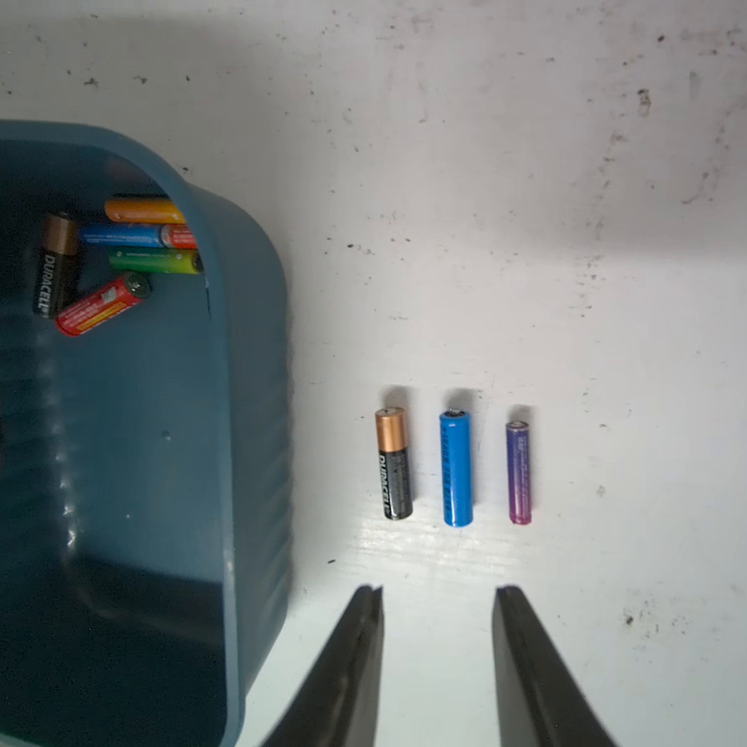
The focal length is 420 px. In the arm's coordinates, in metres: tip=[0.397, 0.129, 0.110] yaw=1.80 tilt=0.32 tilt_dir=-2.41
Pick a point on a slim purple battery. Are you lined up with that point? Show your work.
Slim purple battery: pixel (515, 429)
Spot straight below the gripper: (461, 455)
Offset right in the picture ~ 0.023 m
Offset up in the picture ~ 0.011 m
Picture right, in the arm's axes = (cos(yaw), sin(yaw)) = (cos(1.80), sin(1.80)) = (-0.227, 0.974)
Picture up, in the arm's axes = (-sin(yaw), cos(yaw)) = (-0.974, -0.227)
Move = offset right * picture right + offset up * picture up = 0.023 * (-0.227, 0.974) + 0.011 * (-0.974, -0.227) = (-0.016, 0.020) m
New position = tip + move = (0.397, 0.129) + (-0.016, 0.020) = (0.381, 0.149) m
Length of the move = sqrt((-0.016)**2 + 0.020**2) = 0.026 m
Lined up (within 0.02 m)? 0.026 >= 0.02, so no
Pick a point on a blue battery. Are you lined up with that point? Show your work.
Blue battery: pixel (453, 421)
Spot straight below the gripper: (461, 455)
Offset right in the picture ~ -0.003 m
Offset up in the picture ~ 0.014 m
Picture right, in the arm's axes = (cos(yaw), sin(yaw)) = (cos(1.80), sin(1.80)) = (-0.227, 0.974)
Picture up, in the arm's axes = (-sin(yaw), cos(yaw)) = (-0.974, -0.227)
Move = offset right * picture right + offset up * picture up = -0.003 * (-0.227, 0.974) + 0.014 * (-0.974, -0.227) = (-0.013, -0.006) m
New position = tip + move = (0.397, 0.129) + (-0.013, -0.006) = (0.384, 0.123) m
Length of the move = sqrt((-0.013)**2 + (-0.006)**2) = 0.014 m
Lined up (within 0.02 m)? 0.014 < 0.02, so yes
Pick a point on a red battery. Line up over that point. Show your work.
Red battery: pixel (129, 289)
Spot straight below the gripper: (461, 455)
Offset right in the picture ~ -0.154 m
Offset up in the picture ~ 0.066 m
Picture right, in the arm's axes = (cos(yaw), sin(yaw)) = (cos(1.80), sin(1.80)) = (-0.227, 0.974)
Picture up, in the arm's axes = (-sin(yaw), cos(yaw)) = (-0.974, -0.227)
Move = offset right * picture right + offset up * picture up = -0.154 * (-0.227, 0.974) + 0.066 * (-0.974, -0.227) = (-0.029, -0.165) m
New position = tip + move = (0.397, 0.129) + (-0.029, -0.165) = (0.368, -0.036) m
Length of the move = sqrt((-0.029)**2 + (-0.165)**2) = 0.168 m
Already lined up (within 0.02 m)? 0.168 >= 0.02, so no
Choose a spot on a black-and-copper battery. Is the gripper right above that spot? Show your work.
Black-and-copper battery: pixel (391, 418)
Spot straight below the gripper: (461, 455)
Offset right in the picture ~ -0.031 m
Offset up in the picture ~ 0.014 m
Picture right, in the arm's axes = (cos(yaw), sin(yaw)) = (cos(1.80), sin(1.80)) = (-0.227, 0.974)
Picture up, in the arm's axes = (-sin(yaw), cos(yaw)) = (-0.974, -0.227)
Move = offset right * picture right + offset up * picture up = -0.031 * (-0.227, 0.974) + 0.014 * (-0.974, -0.227) = (-0.007, -0.033) m
New position = tip + move = (0.397, 0.129) + (-0.007, -0.033) = (0.390, 0.096) m
Length of the move = sqrt((-0.007)**2 + (-0.033)**2) = 0.034 m
Lined up (within 0.02 m)? 0.034 >= 0.02, so no
